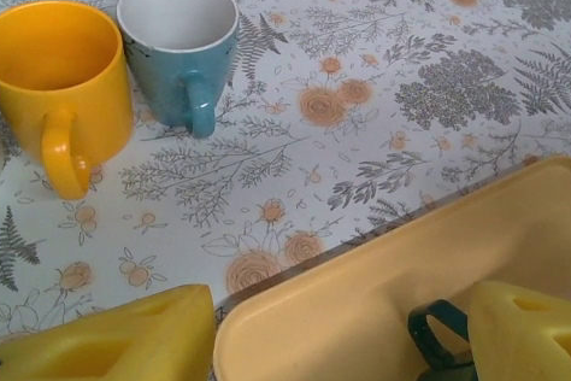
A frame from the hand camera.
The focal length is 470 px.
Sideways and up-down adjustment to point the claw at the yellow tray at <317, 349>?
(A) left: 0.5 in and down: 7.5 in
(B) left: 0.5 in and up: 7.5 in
A

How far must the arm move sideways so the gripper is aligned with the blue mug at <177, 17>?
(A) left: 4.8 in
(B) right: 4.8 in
A

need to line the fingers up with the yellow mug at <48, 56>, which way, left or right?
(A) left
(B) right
A

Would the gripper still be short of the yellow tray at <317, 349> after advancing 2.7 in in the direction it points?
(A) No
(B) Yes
B

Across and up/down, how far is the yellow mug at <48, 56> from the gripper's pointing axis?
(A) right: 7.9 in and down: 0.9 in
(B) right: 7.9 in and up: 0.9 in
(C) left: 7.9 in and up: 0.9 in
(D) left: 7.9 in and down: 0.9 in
D

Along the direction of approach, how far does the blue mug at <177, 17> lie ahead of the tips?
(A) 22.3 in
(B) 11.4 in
B

